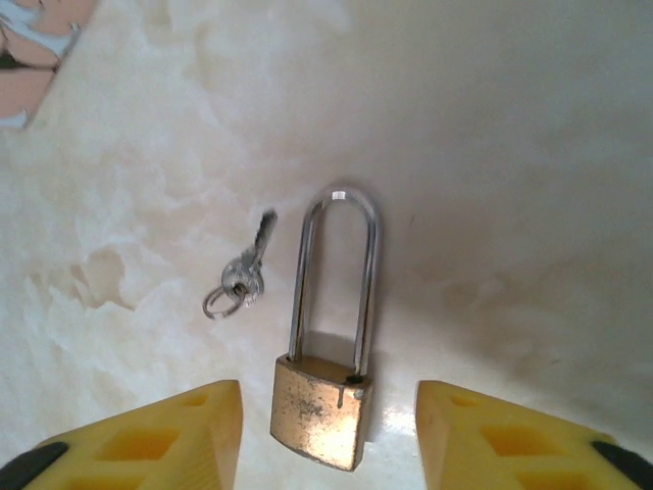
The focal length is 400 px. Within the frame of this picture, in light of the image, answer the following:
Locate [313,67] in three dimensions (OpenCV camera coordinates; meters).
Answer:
(-0.004, -0.053, 0.116)

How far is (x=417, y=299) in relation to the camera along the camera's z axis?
0.361 feet

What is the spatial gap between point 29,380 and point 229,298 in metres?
0.159

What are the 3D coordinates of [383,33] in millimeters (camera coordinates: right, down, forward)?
(15, -57, 105)

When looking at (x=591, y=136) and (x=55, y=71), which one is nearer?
(x=591, y=136)

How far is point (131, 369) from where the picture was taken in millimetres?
174

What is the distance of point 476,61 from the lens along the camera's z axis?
0.096m

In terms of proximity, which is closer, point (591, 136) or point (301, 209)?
point (591, 136)

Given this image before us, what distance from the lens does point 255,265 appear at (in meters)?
0.135

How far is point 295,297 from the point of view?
0.417ft

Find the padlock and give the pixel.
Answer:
[319,410]

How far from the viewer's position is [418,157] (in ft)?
0.344

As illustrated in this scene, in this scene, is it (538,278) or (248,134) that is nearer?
(538,278)

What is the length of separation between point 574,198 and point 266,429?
0.120 metres

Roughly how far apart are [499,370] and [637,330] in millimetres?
31

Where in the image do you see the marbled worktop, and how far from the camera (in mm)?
(490, 153), 97 mm

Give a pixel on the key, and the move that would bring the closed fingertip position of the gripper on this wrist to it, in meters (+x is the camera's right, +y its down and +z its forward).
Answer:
(248, 267), offset (-0.027, -0.029, 0.043)

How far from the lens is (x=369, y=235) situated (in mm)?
114

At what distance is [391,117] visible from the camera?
0.352ft

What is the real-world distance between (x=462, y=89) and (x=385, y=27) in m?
0.027
